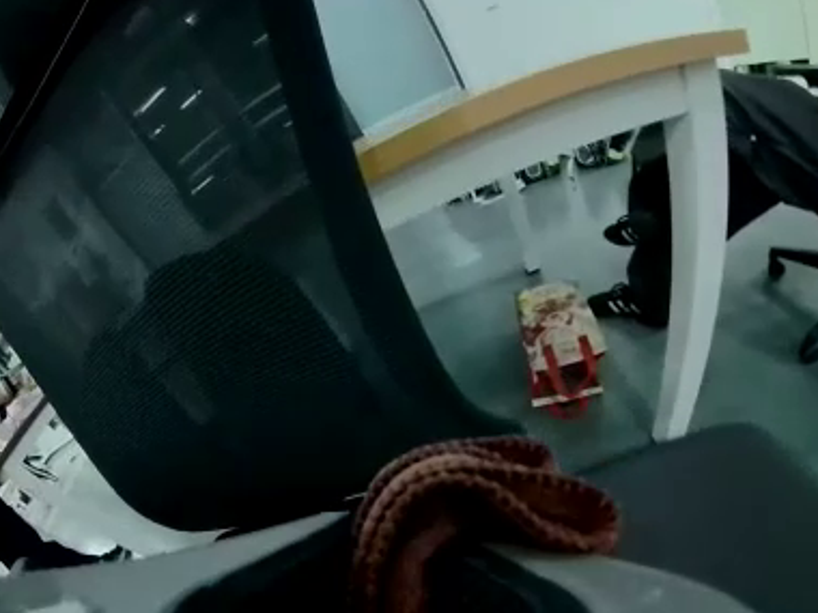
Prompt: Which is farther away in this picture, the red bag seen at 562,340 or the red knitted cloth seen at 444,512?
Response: The red bag.

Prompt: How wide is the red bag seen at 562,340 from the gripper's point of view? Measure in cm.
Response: 20.6 centimetres.

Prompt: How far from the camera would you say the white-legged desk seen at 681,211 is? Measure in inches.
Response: 11.6 inches.

